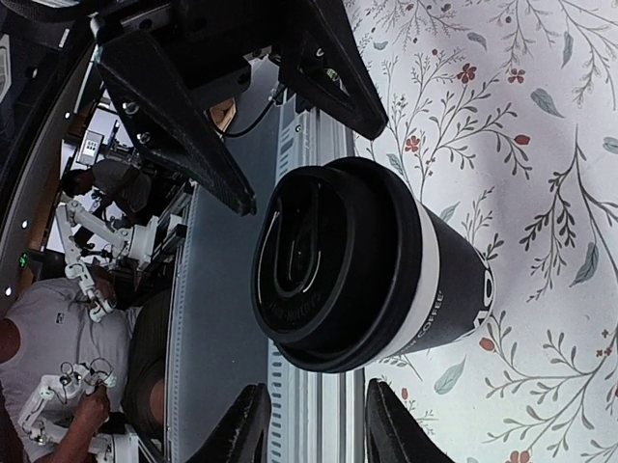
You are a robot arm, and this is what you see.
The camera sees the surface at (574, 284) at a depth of 13.8 cm.
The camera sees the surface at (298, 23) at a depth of 12.9 cm.
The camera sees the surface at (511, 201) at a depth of 18.0 cm.
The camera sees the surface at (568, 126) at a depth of 15.5 cm.
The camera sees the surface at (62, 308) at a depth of 86.5 cm.
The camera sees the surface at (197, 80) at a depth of 14.2 cm.
